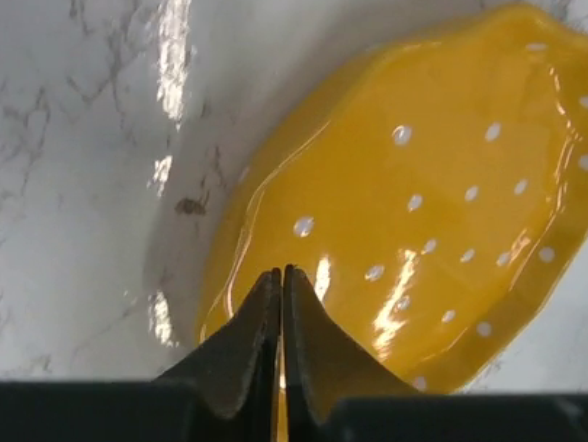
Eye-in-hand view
Which is closer to the camera if you compare pixel (513, 166) and pixel (501, 262)?
pixel (513, 166)
Pixel (488, 117) or pixel (260, 102), farther from camera?
pixel (488, 117)
What distance separates pixel (3, 125) from pixel (260, 102)?
around 71 mm
